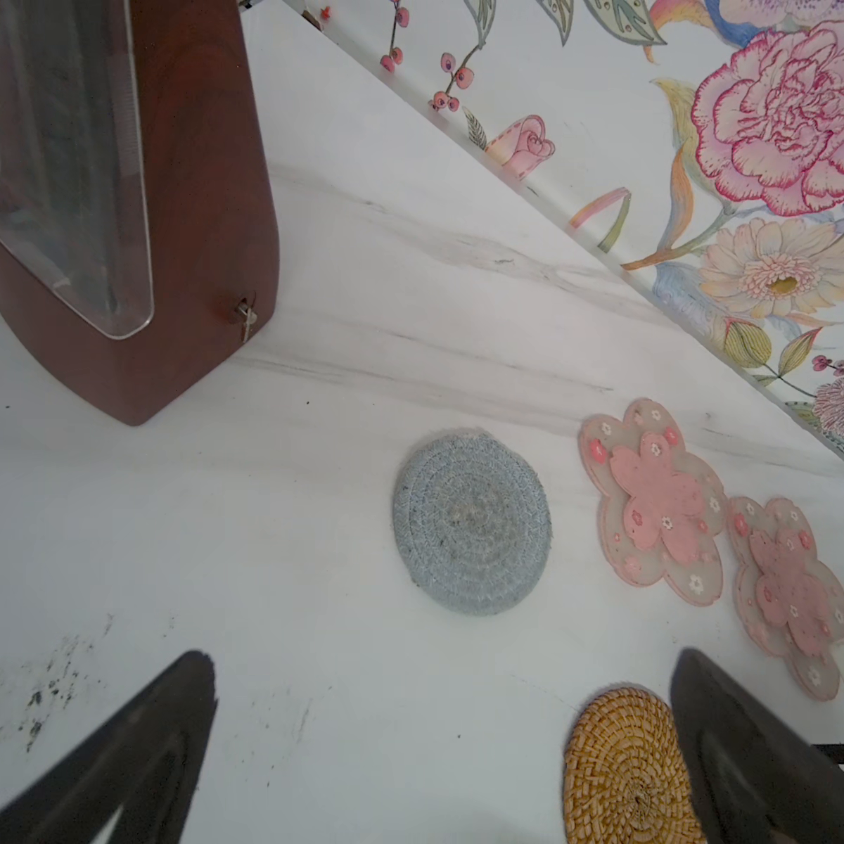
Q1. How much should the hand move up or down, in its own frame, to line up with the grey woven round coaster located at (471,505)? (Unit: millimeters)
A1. 93 mm down

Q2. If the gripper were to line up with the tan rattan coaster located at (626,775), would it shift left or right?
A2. Right

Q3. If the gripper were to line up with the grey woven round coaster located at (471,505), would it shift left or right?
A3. Right

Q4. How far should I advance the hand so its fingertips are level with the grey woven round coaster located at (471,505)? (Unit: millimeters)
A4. About 177 mm

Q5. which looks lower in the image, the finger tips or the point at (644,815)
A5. The point at (644,815)

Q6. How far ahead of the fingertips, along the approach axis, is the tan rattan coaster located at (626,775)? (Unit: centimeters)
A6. About 9.5 cm

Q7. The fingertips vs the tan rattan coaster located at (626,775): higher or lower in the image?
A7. Higher

